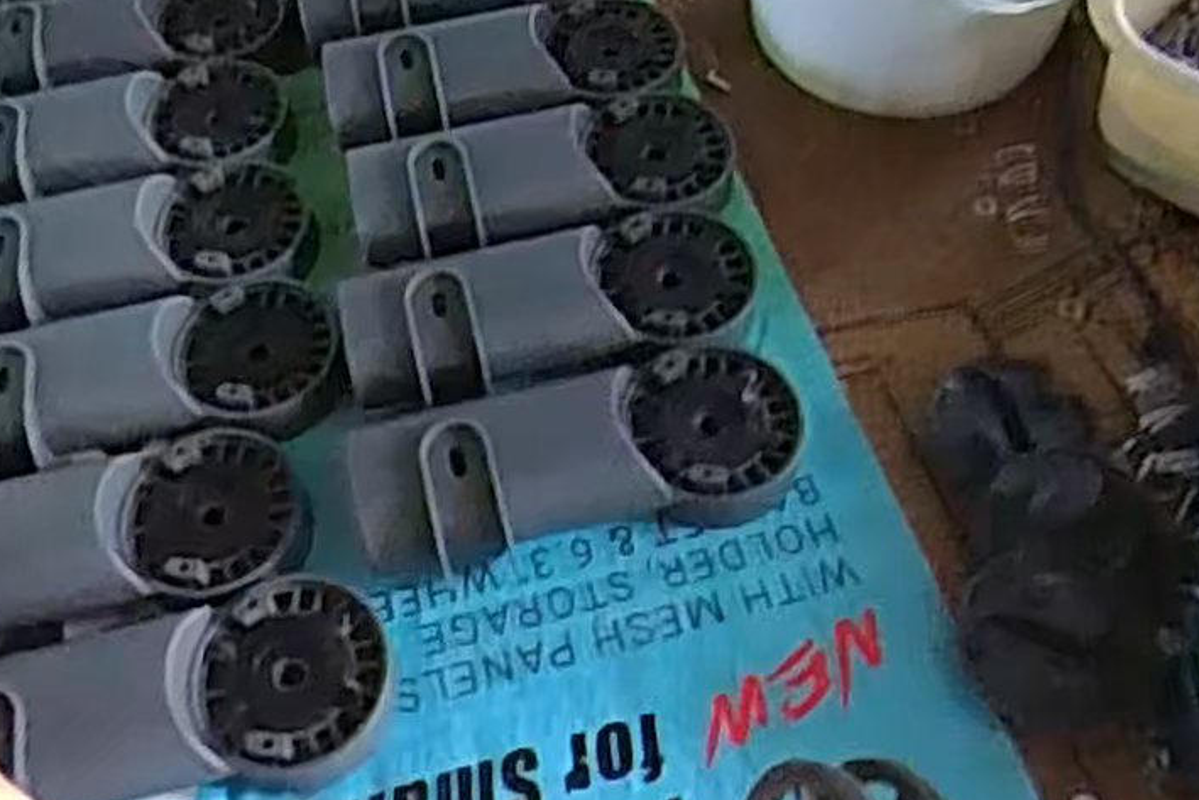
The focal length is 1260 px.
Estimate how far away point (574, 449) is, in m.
0.438
